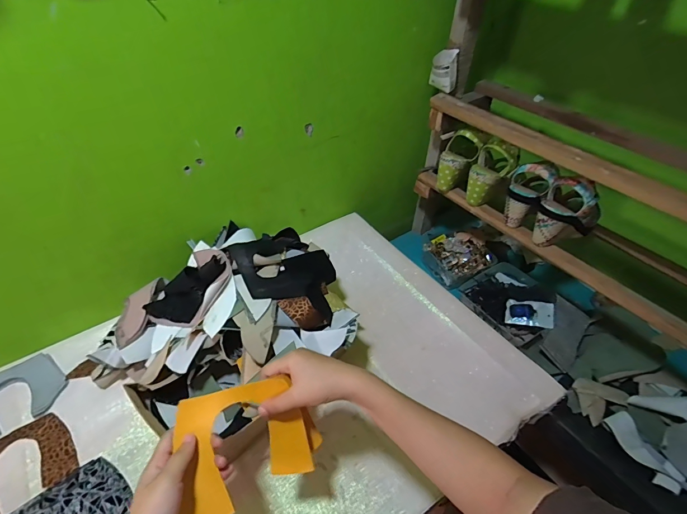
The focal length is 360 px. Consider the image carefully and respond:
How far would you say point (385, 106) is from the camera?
0.827 m

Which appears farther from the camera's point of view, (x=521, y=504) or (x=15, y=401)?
(x=15, y=401)

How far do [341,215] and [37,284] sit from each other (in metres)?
0.635

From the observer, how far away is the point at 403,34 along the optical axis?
2.458 feet

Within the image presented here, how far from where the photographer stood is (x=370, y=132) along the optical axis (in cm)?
84.1

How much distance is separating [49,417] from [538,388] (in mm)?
818

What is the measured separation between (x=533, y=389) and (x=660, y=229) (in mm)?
484

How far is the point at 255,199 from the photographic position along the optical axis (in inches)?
30.27

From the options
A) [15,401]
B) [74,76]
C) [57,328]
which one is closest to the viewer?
[74,76]

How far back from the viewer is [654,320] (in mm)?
618

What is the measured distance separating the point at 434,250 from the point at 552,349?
364 mm

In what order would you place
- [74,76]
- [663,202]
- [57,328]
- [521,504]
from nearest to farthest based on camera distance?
1. [521,504]
2. [74,76]
3. [663,202]
4. [57,328]

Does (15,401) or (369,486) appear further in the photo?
(15,401)

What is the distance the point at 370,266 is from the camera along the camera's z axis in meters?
0.832

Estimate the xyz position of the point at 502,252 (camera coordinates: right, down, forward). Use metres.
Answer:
(0.488, -0.013, 1.112)

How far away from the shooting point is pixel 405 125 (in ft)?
2.922

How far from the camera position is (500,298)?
0.882 m

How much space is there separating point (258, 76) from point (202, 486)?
607 millimetres

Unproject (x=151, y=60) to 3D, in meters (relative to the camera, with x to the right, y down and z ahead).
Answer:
(-0.274, -0.282, 0.518)

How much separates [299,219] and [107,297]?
430mm

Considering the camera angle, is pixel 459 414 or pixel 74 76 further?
pixel 459 414

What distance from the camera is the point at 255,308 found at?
0.553 m

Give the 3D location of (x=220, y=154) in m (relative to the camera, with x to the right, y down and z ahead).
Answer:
(-0.225, -0.187, 0.660)
